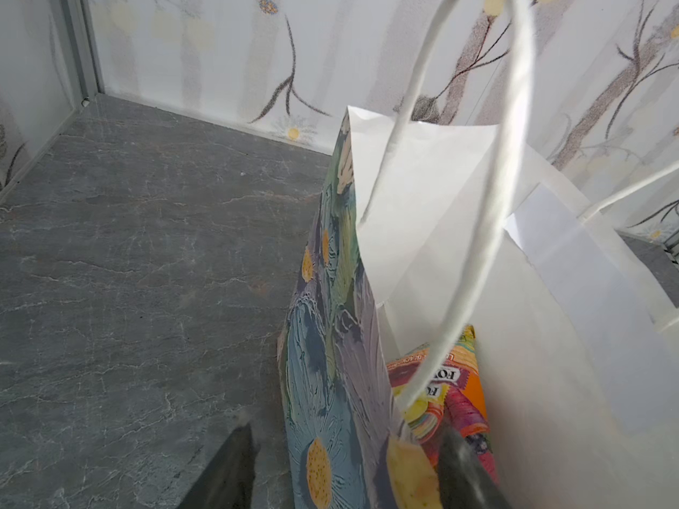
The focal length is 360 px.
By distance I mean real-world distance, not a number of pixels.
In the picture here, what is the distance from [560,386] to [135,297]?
0.37 m

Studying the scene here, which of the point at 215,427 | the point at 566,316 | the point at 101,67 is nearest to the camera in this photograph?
the point at 566,316

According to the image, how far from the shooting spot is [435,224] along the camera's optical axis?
269 mm

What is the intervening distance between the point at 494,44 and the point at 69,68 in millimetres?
615

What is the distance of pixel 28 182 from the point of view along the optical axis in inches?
16.18

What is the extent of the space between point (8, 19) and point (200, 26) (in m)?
0.21

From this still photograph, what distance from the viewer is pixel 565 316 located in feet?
0.70

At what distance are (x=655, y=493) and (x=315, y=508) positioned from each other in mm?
159

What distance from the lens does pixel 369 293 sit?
0.386 ft

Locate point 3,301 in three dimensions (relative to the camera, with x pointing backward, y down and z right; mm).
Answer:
(-334, 39, -304)

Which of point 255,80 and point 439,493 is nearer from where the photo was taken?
point 439,493

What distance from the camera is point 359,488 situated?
130mm

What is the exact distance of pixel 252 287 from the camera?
0.42 meters

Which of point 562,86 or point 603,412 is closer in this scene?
point 603,412

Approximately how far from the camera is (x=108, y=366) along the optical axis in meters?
0.33

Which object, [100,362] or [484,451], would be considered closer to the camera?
[484,451]

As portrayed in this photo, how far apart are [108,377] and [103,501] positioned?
0.09 metres

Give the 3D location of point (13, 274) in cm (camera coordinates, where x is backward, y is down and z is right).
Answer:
(-34.9, 1.7, -31.0)

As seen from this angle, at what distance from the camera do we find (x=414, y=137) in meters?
0.19

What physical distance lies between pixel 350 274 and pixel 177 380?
27.4 centimetres

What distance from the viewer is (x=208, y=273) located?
0.41 metres

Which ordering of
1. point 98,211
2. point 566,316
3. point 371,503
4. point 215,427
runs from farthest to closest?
point 98,211, point 215,427, point 566,316, point 371,503

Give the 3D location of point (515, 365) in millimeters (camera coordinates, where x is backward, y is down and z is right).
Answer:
(-246, 70, 120)
